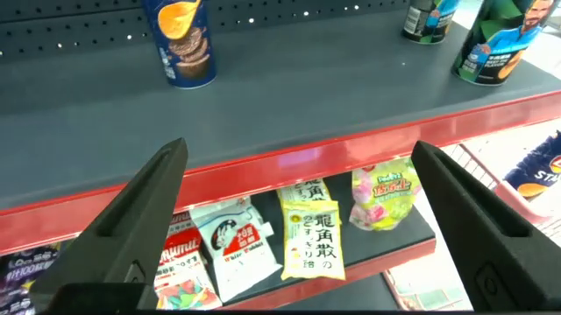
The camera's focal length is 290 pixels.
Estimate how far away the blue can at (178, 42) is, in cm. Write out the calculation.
Physical size ~ 6.3 cm
Edges: (156, 46), (209, 37)
Size in pixels = sqrt((209 - 156)**2 + (46 - 37)**2) = 54 px
Depth = focal length * physical size / size in pixels = 290 * 6.3 / 54 = 33.8 cm
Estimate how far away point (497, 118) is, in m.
0.347
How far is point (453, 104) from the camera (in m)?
0.332
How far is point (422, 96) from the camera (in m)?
0.344
